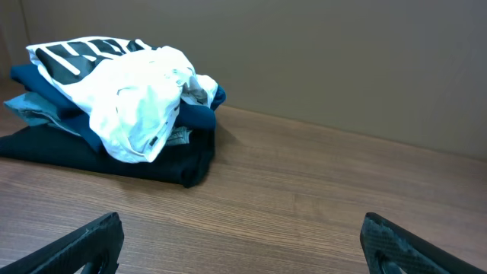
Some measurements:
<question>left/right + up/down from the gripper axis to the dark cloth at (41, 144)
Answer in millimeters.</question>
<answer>You'd move 276 millimeters to the left and 82 millimeters down.</answer>
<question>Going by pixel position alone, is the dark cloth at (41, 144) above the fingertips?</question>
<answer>Yes.</answer>
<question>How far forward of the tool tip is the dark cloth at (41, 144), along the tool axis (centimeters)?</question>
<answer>22.3 centimeters in the pointing direction.</answer>
